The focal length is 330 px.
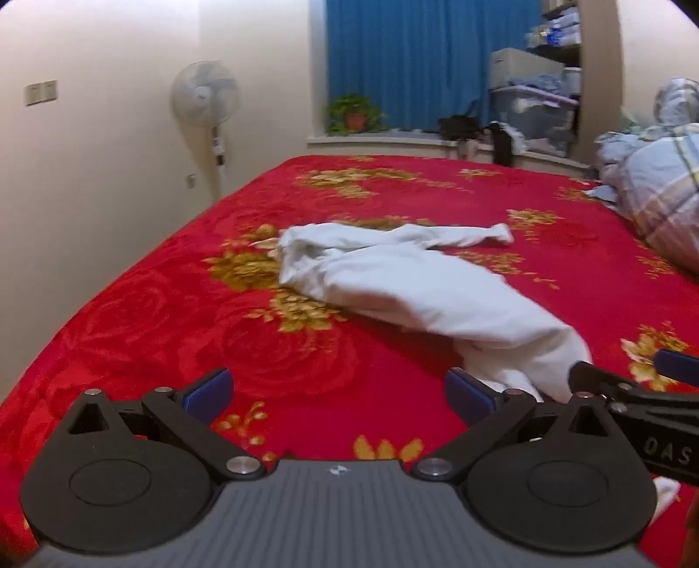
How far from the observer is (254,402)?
296mm

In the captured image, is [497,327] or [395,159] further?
[395,159]

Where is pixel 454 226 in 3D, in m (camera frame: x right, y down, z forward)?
(0.240, -0.139, 0.655)

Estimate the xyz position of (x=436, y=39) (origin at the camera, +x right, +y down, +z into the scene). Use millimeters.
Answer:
(764, -2020, 1936)

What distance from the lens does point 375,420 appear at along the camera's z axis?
27.6 centimetres

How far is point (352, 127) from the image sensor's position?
217.6cm

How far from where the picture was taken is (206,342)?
1.210ft

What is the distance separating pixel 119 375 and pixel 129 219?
57.70 inches

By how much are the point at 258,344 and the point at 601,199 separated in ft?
4.883

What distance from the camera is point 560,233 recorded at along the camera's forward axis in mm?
699

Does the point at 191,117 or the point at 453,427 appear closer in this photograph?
the point at 453,427

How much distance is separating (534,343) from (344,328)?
22.0 centimetres

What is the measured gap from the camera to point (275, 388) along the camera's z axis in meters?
0.311

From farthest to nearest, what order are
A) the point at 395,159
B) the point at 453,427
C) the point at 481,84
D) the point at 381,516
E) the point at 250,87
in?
1. the point at 481,84
2. the point at 250,87
3. the point at 395,159
4. the point at 453,427
5. the point at 381,516

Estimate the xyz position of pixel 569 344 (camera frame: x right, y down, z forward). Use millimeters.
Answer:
(216, 50, 251)

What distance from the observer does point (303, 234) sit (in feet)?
1.692

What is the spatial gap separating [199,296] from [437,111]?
99.47 inches

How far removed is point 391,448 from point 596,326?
0.368m

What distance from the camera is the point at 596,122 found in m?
1.457

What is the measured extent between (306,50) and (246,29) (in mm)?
465

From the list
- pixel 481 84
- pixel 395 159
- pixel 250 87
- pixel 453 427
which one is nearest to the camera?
pixel 453 427

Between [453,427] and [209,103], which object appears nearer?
[453,427]

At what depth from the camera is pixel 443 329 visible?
0.997 feet
